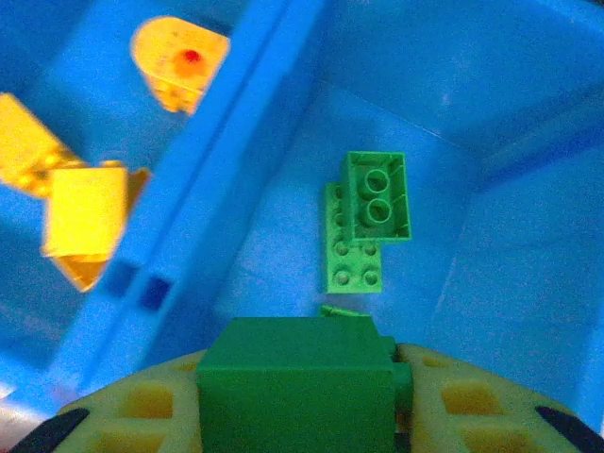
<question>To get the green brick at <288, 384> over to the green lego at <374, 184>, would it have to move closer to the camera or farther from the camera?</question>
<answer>farther</answer>
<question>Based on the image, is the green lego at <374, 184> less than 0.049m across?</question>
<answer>yes</answer>
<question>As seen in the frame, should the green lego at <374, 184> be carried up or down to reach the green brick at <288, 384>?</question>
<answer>down</answer>
